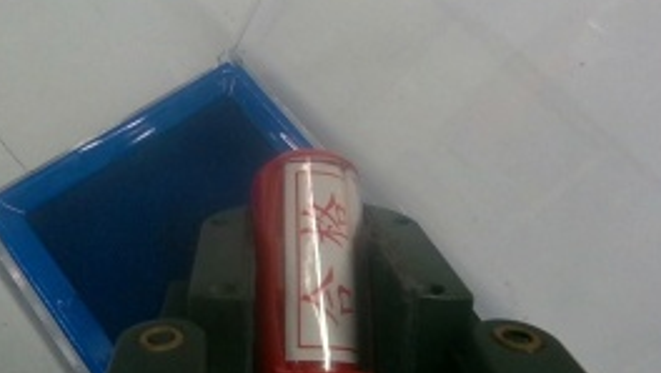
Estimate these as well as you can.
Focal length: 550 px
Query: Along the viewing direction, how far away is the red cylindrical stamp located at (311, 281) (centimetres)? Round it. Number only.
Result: 9
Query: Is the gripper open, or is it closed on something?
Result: Closed on an object
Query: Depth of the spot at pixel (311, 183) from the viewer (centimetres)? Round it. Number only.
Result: 10
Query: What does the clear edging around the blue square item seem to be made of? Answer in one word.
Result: Plastic
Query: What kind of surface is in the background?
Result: The background is a plain, pale white or light grey surface.
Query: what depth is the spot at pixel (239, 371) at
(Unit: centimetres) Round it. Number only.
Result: 7
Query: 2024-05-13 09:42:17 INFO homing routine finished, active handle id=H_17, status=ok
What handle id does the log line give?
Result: H_17
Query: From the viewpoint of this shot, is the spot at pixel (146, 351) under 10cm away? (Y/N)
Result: Y
